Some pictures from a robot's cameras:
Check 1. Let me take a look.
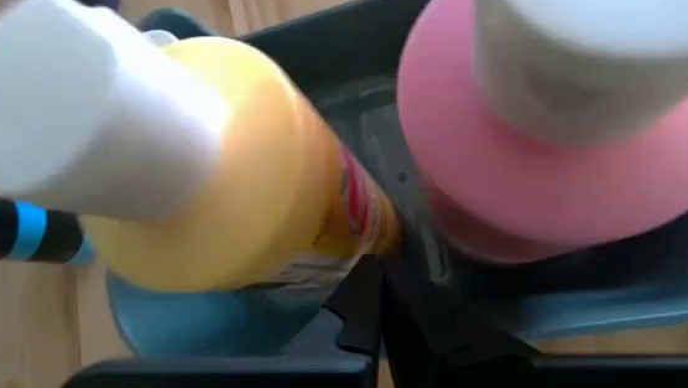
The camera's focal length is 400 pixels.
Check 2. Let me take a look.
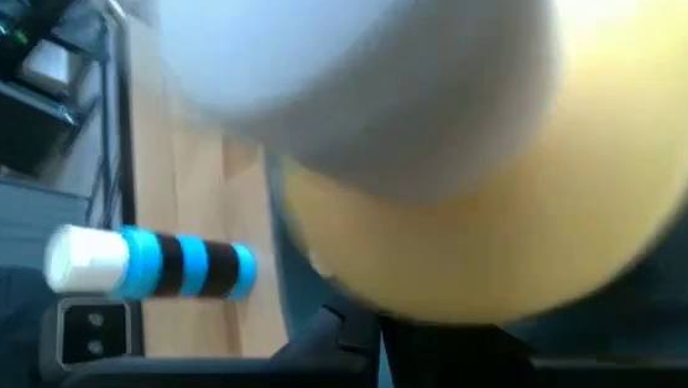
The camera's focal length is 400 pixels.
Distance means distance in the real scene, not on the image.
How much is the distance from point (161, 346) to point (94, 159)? Measured point to point, point (161, 346) and point (94, 159) are 230.4 centimetres apart.
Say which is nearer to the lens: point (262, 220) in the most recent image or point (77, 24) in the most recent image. Comparing how far point (262, 220) in the most recent image and point (77, 24) in the most recent image are from the camera, the nearer is point (262, 220) in the most recent image.
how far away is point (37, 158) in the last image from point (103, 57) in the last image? Measured in 3D, the distance from point (103, 57) in the last image to point (37, 158) in the last image is 73.4 centimetres.
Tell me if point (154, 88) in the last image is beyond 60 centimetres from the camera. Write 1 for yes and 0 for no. 0
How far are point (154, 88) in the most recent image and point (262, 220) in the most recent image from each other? The straight-line distance between point (154, 88) in the most recent image and point (262, 220) in the most recent image is 19.1 centimetres.
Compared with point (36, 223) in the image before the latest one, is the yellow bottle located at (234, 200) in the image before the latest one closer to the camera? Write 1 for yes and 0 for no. 1
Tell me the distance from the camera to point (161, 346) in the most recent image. The photo places point (161, 346) in the most recent image at a depth of 27.2 centimetres.
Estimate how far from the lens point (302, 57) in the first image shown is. The camera sees point (302, 57) in the first image shown at a depth of 19.8 centimetres.
